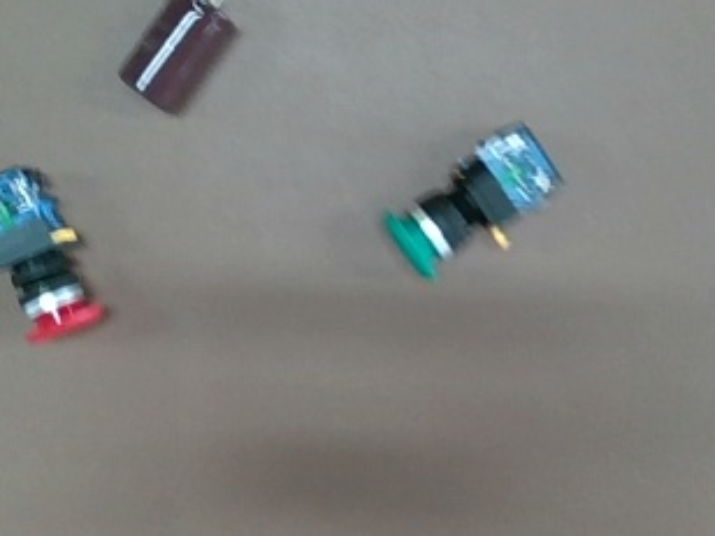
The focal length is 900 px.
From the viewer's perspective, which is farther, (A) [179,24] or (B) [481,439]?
(B) [481,439]

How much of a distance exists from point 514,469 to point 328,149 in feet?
0.613

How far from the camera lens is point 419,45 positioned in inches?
16.95

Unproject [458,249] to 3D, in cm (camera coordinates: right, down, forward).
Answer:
(4.7, -0.8, 42.5)

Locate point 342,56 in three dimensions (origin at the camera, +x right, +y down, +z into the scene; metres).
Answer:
(-0.007, -0.099, 0.431)

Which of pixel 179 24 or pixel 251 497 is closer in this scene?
pixel 179 24

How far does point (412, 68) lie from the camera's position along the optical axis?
0.432 m

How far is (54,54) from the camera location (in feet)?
1.413

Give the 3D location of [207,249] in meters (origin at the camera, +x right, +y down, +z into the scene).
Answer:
(-0.073, -0.009, 0.442)

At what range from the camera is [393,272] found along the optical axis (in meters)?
0.444

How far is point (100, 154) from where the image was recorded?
1.433 ft

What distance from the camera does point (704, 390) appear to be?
0.452 metres

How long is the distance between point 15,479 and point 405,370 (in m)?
0.210

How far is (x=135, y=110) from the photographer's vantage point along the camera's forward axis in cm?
43.4

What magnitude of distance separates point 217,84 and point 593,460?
0.265 m

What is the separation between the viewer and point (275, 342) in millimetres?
448

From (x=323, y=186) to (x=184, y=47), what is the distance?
0.090 m

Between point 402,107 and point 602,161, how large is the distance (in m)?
0.099

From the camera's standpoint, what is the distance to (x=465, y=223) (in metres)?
0.424

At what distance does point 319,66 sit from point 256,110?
3.6 centimetres
